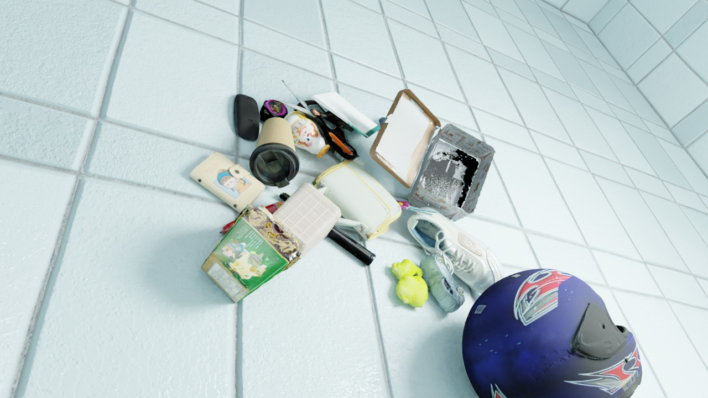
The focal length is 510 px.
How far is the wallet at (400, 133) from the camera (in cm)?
126.9
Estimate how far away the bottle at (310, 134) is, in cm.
106.2
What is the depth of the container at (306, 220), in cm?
87.4
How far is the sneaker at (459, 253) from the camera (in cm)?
103.0
